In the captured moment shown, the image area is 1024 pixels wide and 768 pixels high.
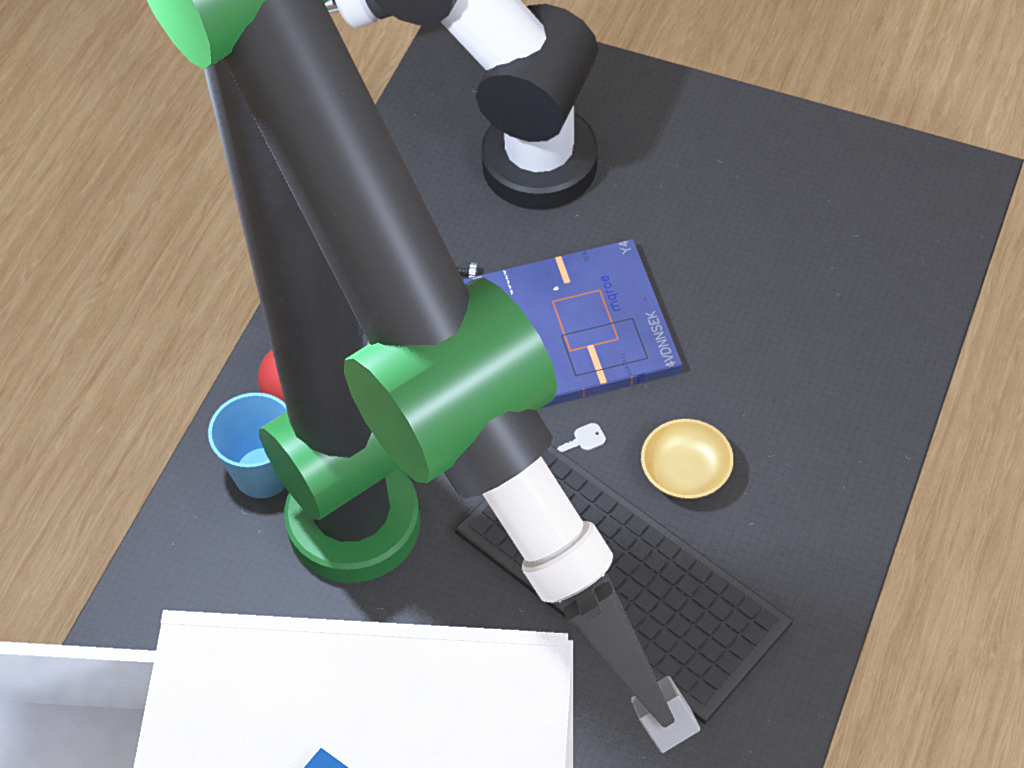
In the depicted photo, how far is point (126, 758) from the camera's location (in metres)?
1.30

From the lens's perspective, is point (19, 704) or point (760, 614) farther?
point (760, 614)

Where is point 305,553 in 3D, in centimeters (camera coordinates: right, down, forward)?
(-19.2, 15.8, 175.5)

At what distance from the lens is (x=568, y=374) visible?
1.88 meters

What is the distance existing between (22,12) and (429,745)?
237.8 centimetres

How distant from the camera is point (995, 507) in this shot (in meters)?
2.67

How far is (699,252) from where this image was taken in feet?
6.48

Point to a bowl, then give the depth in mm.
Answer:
(687, 458), 1833 mm

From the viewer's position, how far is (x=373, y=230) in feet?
3.90

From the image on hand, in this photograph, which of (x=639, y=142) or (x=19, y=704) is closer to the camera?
(x=19, y=704)

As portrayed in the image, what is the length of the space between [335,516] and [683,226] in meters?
0.53

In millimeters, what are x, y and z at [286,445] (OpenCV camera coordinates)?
(-194, 53, 1624)

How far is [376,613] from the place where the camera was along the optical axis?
1755mm

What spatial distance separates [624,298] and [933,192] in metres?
0.36

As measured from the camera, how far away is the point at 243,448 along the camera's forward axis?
1841 millimetres

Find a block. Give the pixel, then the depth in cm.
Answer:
[678, 712], 128.8 cm

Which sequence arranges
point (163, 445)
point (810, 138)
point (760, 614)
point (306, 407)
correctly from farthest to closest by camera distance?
point (163, 445), point (810, 138), point (760, 614), point (306, 407)

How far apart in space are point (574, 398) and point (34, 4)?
1776mm

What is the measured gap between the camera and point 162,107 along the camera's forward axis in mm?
3122
